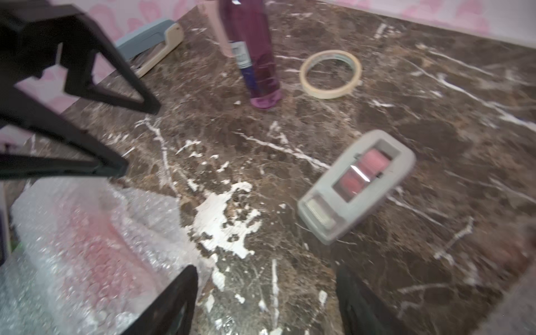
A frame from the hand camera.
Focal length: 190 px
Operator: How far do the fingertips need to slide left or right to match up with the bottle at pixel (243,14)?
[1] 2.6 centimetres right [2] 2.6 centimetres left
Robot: [2]
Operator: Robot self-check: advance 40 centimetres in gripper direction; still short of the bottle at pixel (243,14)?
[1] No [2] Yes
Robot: [1]
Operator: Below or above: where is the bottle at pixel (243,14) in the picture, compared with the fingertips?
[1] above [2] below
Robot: [1]
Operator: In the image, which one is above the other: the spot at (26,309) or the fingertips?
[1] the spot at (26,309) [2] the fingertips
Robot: [2]
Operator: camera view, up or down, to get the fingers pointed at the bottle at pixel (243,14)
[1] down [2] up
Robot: [2]
